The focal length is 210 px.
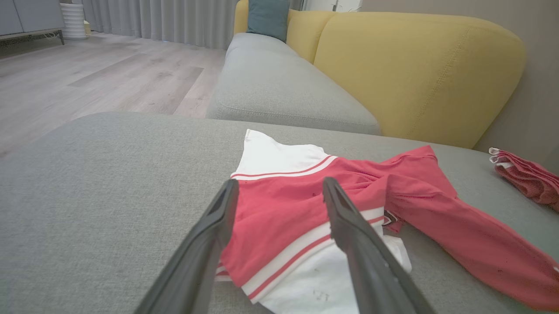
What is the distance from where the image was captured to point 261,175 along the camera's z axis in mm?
268

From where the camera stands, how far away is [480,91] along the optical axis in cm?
58.3

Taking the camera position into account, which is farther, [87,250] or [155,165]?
[155,165]

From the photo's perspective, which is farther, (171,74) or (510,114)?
(171,74)

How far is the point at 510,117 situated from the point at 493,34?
0.875 feet

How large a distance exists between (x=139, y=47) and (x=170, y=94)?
1.65 m

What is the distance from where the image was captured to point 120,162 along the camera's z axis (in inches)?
10.50

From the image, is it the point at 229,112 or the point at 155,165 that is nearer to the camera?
the point at 155,165

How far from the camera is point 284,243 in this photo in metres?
0.18

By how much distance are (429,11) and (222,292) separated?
1.33m

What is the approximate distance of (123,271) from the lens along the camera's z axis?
0.17m

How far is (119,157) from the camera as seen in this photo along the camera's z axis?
0.27 metres

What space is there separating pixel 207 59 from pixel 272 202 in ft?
9.00

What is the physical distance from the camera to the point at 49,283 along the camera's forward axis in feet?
0.49

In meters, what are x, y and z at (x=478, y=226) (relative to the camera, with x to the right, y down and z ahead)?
(0.193, 0.058, 0.199)

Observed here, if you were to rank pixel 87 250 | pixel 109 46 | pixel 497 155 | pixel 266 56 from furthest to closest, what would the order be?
pixel 109 46 → pixel 266 56 → pixel 497 155 → pixel 87 250

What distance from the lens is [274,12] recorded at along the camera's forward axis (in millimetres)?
2309

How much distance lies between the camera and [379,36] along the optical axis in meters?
0.81

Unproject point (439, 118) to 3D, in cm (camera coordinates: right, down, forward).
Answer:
(47.9, -14.3, 62.3)

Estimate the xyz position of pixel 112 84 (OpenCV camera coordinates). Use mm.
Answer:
(-1140, -562, 1409)

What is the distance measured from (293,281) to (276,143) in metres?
0.22

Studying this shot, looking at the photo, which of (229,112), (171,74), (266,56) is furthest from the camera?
(171,74)

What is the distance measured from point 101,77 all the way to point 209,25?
216.5cm
